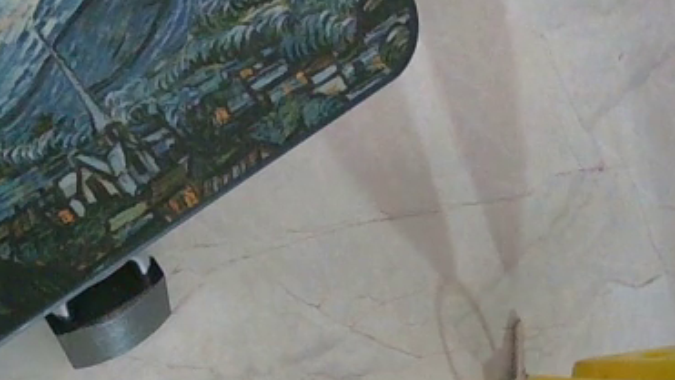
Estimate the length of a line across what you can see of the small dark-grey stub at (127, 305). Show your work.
Real span: about 3.1 cm
Endpoints: (64, 348), (166, 280)
Span in pixels = sqrt((166 - 64)^2 + (348 - 280)^2) = 123 px
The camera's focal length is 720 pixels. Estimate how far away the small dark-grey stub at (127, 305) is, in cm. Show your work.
Distance from the camera = focal length * real span / span in pixels = 720 * 3.1 / 123 = 18.1 cm
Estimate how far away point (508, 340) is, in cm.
26.6
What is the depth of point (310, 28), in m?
0.15
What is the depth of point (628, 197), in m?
0.28
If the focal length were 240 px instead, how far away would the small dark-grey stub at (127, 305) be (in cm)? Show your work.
Distance from the camera = focal length * real span / span in pixels = 240 * 3.1 / 123 = 6.0 cm
